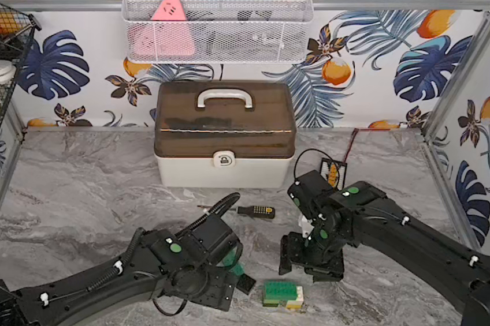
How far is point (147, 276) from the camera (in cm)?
54.1
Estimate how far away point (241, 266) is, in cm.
95.7
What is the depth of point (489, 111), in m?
1.024
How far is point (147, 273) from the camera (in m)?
0.542
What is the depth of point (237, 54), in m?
0.925
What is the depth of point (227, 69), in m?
1.118
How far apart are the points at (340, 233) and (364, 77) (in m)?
0.635
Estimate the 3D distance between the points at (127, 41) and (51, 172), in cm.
41.5
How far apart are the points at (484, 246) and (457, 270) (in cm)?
68.5
